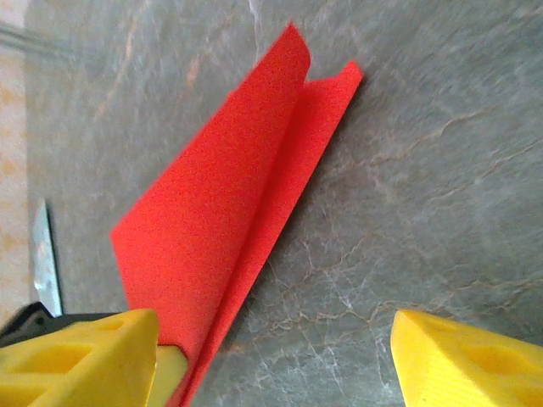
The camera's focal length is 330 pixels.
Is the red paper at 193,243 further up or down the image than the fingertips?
Up
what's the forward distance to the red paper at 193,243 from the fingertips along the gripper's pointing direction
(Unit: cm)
4.2
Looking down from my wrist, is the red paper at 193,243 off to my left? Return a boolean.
True
